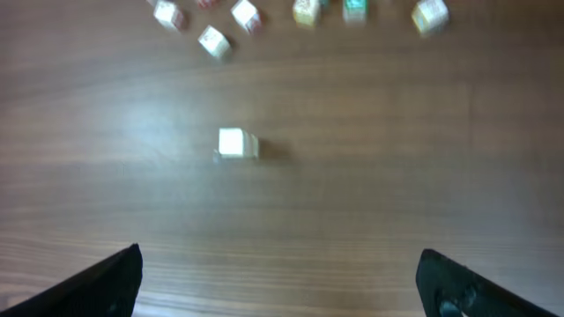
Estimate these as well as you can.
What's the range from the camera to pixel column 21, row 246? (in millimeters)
approx. 504 mm

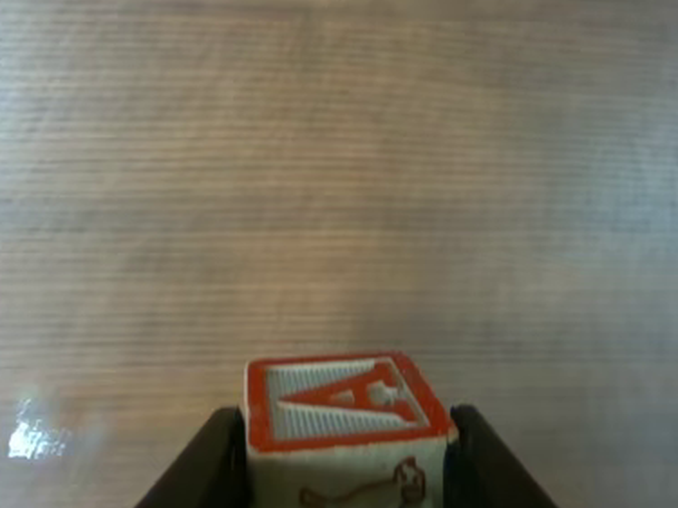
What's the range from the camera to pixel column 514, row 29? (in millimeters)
approx. 135 mm

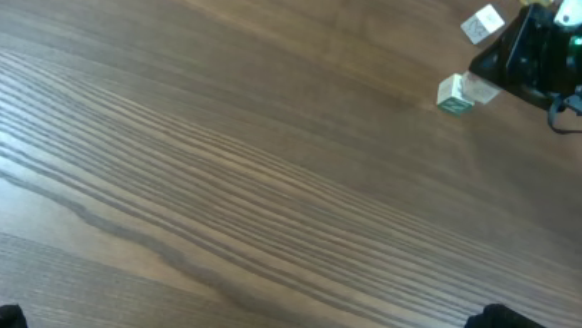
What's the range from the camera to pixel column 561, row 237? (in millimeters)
approx. 557 mm

